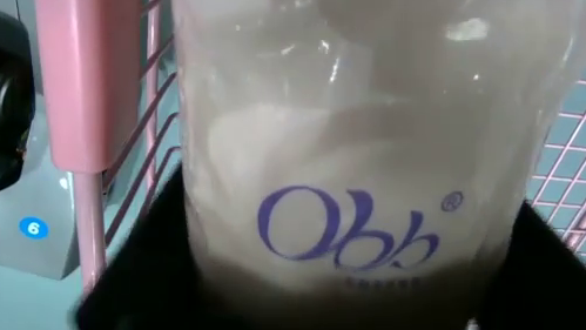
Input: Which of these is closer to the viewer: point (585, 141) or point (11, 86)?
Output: point (585, 141)
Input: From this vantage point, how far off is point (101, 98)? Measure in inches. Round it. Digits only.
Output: 4
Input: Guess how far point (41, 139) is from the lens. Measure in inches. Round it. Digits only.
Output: 24
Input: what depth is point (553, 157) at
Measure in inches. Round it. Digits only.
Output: 12
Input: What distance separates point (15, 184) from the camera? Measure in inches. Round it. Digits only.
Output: 25
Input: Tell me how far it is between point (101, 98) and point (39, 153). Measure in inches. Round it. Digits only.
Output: 25
